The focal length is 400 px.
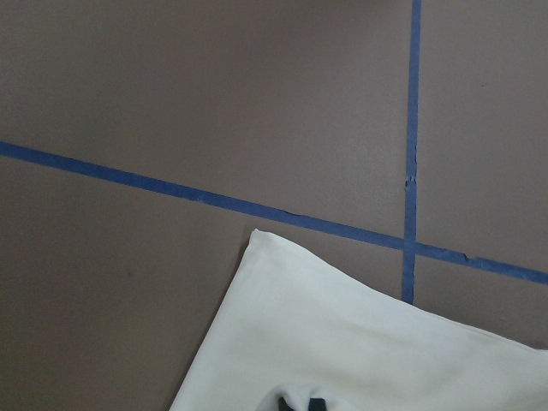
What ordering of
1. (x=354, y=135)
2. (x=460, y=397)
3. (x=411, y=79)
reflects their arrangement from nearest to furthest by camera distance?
(x=460, y=397) < (x=354, y=135) < (x=411, y=79)

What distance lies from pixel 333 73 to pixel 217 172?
0.491ft

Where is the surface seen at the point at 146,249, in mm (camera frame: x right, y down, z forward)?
(-89, 29, 277)

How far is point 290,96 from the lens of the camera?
1.135ft

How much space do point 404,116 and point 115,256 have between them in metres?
0.27

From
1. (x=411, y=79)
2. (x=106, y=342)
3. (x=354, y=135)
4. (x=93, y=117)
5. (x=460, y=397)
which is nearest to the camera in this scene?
(x=106, y=342)

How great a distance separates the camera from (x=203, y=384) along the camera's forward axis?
0.823 feet

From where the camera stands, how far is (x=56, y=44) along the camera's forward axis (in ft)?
1.06

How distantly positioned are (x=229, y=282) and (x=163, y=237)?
5.6 cm

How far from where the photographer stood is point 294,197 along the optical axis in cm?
31.1

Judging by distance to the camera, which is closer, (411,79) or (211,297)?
(211,297)

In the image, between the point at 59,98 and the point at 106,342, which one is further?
the point at 59,98

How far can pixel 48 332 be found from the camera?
247mm

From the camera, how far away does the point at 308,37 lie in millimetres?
376

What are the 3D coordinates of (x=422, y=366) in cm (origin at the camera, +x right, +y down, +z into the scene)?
(10.3, 11.1, 27.8)

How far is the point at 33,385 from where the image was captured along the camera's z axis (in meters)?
0.24

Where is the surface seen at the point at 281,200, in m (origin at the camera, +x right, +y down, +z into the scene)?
(0.005, -0.005, 0.308)

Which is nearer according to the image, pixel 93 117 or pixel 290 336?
pixel 290 336

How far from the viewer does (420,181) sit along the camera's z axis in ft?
1.11

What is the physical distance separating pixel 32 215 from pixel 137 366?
125 mm

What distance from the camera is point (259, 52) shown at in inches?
14.09

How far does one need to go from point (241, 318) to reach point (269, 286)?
29 millimetres

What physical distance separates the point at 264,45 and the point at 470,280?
26.6cm
